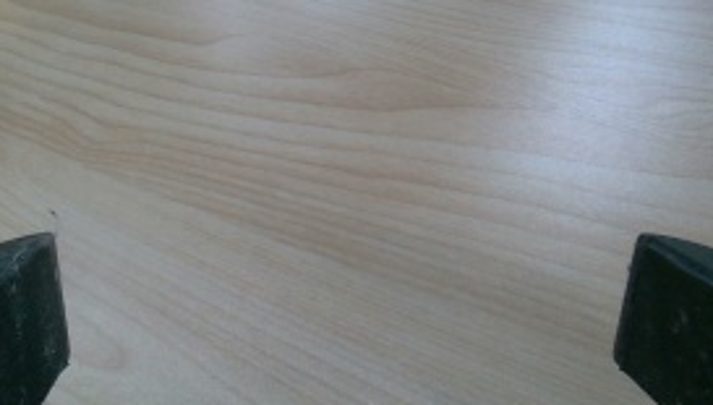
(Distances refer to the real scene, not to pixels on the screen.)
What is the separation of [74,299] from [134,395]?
1.28 inches

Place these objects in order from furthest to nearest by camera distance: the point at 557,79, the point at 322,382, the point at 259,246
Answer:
the point at 557,79
the point at 259,246
the point at 322,382

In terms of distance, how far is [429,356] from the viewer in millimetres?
132

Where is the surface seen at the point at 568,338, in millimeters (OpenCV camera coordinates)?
(49, 32, 138)

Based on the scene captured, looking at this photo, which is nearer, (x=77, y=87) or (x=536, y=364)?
(x=536, y=364)

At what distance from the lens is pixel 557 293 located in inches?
5.76

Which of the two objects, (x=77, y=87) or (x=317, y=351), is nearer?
(x=317, y=351)

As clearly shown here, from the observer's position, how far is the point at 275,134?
18.1 cm

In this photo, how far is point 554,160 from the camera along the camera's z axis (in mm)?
179

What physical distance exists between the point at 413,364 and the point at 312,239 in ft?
0.14

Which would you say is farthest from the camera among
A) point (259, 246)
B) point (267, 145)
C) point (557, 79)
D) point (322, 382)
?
point (557, 79)

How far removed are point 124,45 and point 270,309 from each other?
0.13 metres

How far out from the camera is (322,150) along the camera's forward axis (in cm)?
17.7

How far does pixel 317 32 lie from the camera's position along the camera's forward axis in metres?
0.22

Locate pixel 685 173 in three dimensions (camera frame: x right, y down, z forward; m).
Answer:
(0.096, -0.008, 0.178)

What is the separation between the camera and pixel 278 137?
7.11 inches

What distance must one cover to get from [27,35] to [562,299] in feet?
0.71

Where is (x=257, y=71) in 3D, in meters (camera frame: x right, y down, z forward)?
(-0.036, -0.047, 0.204)

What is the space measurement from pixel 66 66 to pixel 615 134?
0.19 meters

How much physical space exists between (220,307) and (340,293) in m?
0.03

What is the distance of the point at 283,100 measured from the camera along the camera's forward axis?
19.3 centimetres

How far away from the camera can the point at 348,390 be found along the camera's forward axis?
12.5 centimetres

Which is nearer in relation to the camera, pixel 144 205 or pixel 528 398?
pixel 528 398
